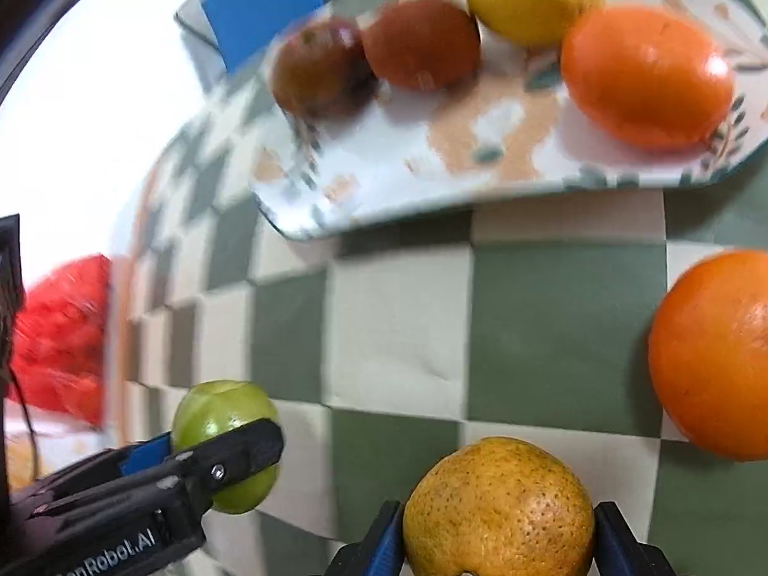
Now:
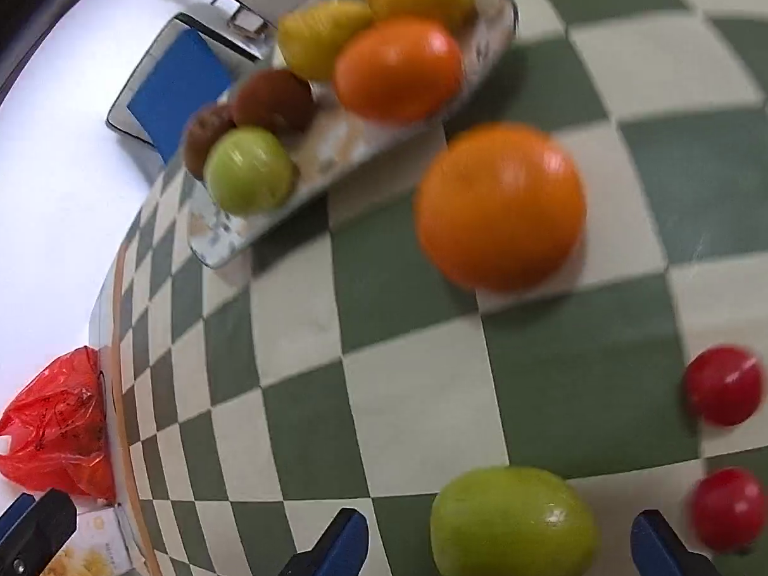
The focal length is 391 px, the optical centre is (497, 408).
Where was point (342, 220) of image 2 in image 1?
[495, 239]
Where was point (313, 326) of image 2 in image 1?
[424, 364]
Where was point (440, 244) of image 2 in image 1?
[692, 391]
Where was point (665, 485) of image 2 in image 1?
out of view
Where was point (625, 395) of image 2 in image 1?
[763, 559]
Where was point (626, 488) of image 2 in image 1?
out of view
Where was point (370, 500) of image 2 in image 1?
out of view
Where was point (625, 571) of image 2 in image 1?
out of view
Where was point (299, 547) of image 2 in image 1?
out of view
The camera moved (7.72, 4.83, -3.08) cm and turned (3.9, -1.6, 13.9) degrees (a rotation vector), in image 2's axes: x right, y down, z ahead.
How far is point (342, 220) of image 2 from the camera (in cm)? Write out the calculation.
Match in image 1: (495, 239)
Lens distortion: too large to triangulate
Depth by eye ≈ 19.4 cm
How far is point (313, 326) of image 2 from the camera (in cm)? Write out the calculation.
Match in image 1: (424, 364)
Lens distortion: too large to triangulate
Depth by eye ≈ 20.7 cm
